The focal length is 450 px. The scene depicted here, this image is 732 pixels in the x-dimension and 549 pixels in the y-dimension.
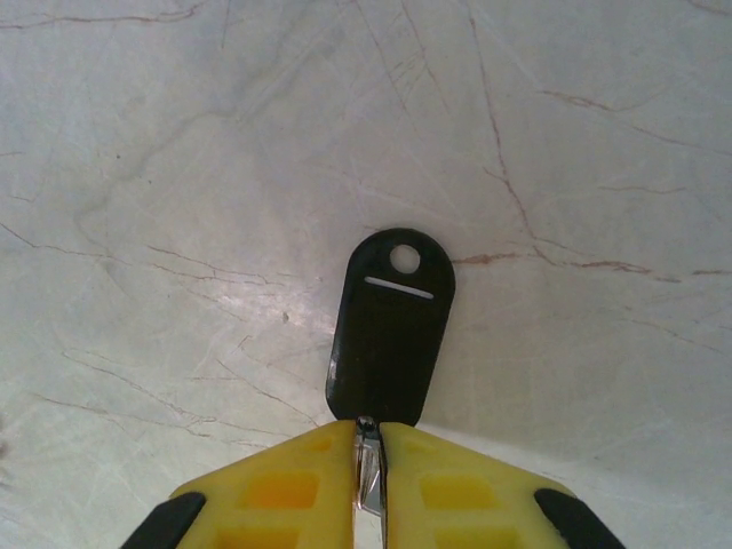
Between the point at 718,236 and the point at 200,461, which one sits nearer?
the point at 718,236

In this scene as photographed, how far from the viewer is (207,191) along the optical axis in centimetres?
9.7

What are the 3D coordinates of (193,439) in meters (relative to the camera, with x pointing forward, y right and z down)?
(0.123, -0.046, 0.045)

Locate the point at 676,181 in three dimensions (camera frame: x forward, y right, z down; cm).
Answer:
(7.4, 5.2, -1.6)

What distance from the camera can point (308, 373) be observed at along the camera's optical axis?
4.16 inches

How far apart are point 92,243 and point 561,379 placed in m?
0.11

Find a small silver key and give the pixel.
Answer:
(370, 480)

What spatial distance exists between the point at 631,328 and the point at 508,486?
4.0 centimetres

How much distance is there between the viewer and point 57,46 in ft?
0.32

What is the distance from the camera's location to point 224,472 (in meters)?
0.07

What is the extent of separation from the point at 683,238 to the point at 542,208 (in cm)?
2.4

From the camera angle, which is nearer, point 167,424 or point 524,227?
point 524,227

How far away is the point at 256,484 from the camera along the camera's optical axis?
0.07 m

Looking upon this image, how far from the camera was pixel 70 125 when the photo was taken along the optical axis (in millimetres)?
102

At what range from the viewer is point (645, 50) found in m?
0.07

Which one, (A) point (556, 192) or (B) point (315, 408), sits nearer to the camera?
(A) point (556, 192)

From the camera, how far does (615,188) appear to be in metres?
0.08
